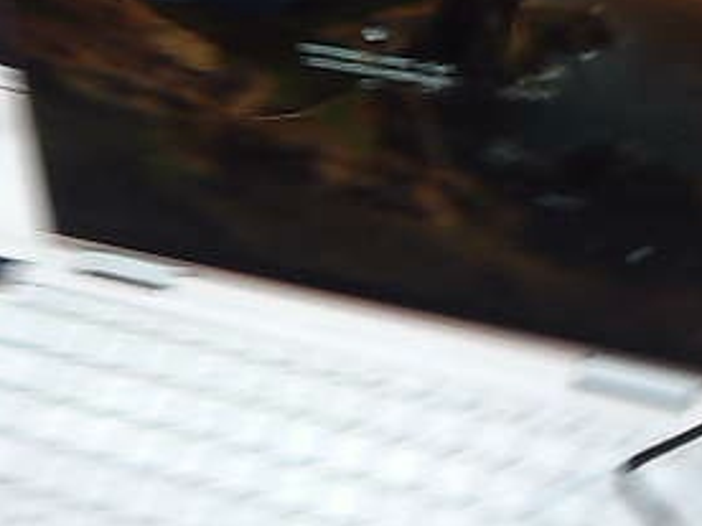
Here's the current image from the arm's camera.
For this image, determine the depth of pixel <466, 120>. Approx. 387 mm
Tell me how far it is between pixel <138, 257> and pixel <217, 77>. Approx. 94 mm
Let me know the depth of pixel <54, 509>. Approx. 409 mm
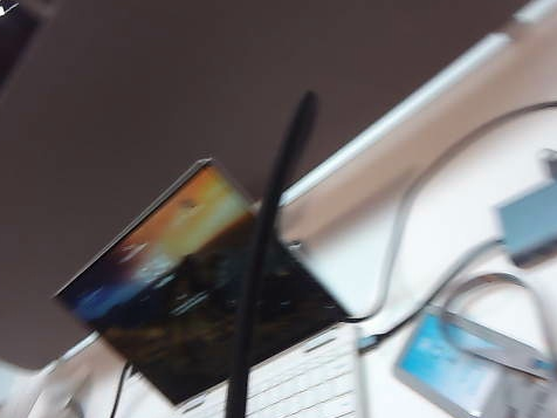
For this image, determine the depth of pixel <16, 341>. Approx. 1007 mm
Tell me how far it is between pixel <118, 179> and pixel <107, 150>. Approx. 48 mm
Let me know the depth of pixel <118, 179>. Approx. 680 mm
